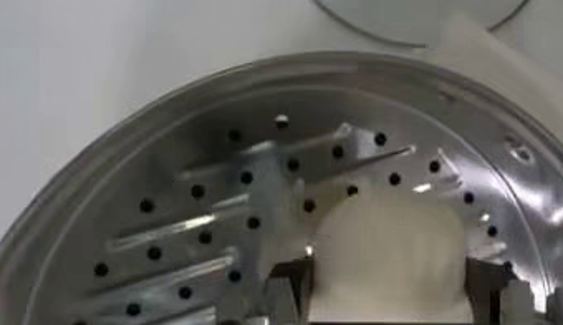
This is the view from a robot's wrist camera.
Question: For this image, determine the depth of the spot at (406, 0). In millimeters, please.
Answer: I'd estimate 434 mm.

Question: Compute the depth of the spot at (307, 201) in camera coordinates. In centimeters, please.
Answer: That's 28.6 cm.

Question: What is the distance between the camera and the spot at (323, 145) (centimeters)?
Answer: I'd say 28.3 cm.

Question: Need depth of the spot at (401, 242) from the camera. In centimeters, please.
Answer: It's 22.5 cm away.

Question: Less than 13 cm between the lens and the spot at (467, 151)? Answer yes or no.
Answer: No

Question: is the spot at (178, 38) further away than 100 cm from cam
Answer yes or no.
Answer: No

